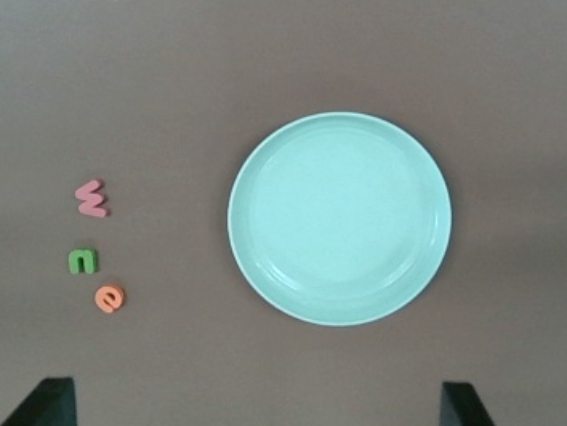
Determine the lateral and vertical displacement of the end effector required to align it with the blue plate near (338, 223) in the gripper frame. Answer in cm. right: 4.6 cm and down: 3.6 cm
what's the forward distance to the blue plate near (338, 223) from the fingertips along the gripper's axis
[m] about 0.407 m
